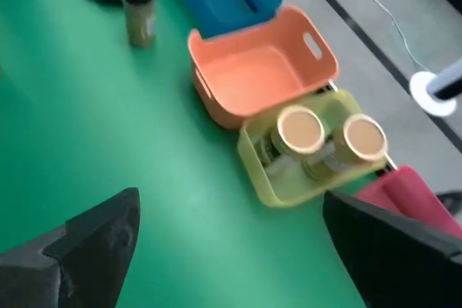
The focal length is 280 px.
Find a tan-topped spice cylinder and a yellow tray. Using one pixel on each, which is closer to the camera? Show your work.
Tan-topped spice cylinder: at (355, 146), depth ≈ 34.5 cm
Yellow tray: at (287, 189), depth ≈ 42.3 cm
Compare the depths: 34.5 < 42.3
Closer to the camera: tan-topped spice cylinder
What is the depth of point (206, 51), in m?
0.450
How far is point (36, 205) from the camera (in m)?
0.360
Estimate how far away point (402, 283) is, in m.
0.070
